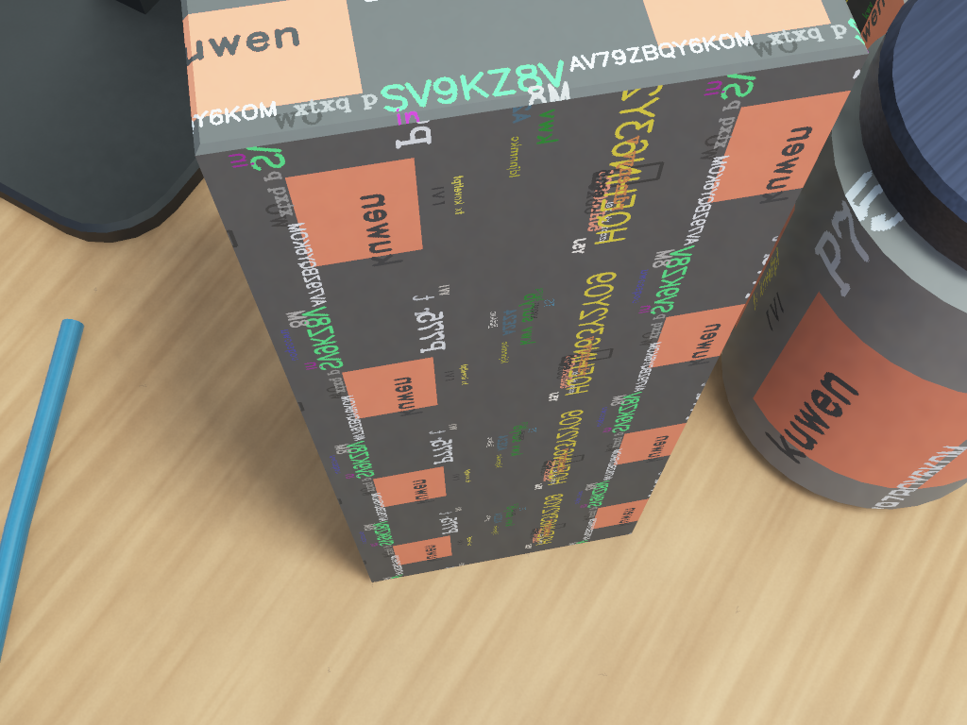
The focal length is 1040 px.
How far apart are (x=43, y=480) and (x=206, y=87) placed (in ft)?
0.741

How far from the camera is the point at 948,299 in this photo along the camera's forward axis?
0.201 m

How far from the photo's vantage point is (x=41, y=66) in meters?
0.358

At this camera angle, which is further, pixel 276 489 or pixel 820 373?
pixel 276 489

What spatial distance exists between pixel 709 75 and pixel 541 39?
1.9cm

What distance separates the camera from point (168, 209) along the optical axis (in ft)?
1.111

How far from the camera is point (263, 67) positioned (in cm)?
11.4

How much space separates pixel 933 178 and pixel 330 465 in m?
0.125

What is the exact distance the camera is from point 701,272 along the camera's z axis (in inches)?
6.20

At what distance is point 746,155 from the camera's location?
0.429 ft

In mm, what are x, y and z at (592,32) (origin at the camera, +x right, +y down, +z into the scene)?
(12, -37, 117)

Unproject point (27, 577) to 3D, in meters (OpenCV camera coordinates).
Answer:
(-0.129, 0.061, 0.293)

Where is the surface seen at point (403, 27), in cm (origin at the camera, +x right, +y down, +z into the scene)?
(-0.9, -3.8, 11.7)

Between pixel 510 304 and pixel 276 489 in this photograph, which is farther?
pixel 276 489

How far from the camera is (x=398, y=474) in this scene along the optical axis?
0.703ft

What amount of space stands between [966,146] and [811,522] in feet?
0.456

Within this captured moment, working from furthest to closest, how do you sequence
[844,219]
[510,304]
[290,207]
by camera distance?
[844,219], [510,304], [290,207]

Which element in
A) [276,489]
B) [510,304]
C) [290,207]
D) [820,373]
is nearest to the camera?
[290,207]

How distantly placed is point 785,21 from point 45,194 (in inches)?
11.04

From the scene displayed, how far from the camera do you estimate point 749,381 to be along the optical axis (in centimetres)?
29.0

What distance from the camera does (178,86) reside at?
354 millimetres

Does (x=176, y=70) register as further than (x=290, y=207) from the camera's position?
Yes

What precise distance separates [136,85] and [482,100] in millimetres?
277
